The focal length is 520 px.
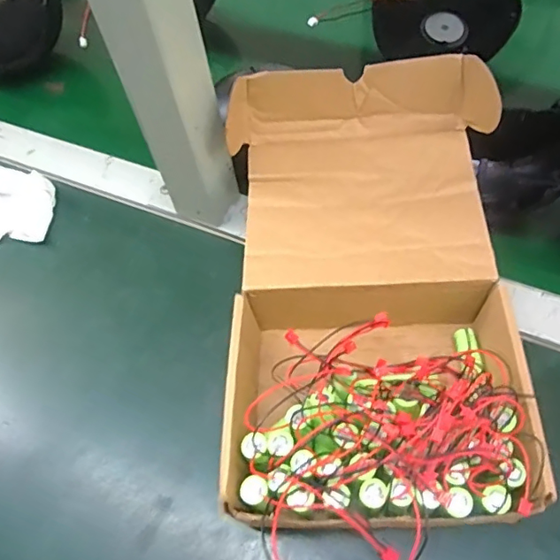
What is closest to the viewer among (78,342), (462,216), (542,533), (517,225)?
(542,533)

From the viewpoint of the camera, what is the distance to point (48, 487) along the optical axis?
1.096ft

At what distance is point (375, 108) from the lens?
0.378m

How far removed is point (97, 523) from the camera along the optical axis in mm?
318

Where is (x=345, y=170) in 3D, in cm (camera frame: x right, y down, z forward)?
(4.9, -8.1, 38.4)

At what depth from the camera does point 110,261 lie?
0.422 meters

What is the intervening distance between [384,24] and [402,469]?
0.399 metres

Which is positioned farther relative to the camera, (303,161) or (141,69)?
(303,161)

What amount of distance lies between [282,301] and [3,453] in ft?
0.689

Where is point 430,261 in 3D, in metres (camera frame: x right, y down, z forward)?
(0.097, -0.012, 0.329)

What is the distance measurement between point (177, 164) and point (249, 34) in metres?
0.315

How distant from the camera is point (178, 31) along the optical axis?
303mm

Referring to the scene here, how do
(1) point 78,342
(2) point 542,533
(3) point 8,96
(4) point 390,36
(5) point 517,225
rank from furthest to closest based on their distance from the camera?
(3) point 8,96 → (4) point 390,36 → (5) point 517,225 → (1) point 78,342 → (2) point 542,533

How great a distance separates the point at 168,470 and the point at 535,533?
22.2cm

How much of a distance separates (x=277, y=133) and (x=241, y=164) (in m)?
0.036

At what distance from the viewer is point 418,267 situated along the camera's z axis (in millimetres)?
327

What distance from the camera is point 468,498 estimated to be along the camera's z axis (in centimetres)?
25.1

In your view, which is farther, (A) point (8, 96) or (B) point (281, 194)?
(A) point (8, 96)

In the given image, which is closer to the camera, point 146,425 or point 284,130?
point 146,425

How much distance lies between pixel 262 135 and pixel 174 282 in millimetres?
130

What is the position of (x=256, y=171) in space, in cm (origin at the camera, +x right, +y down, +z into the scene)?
(-1.7, -7.9, 38.1)

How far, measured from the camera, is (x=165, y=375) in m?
0.363

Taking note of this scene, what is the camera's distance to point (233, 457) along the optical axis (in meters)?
0.273
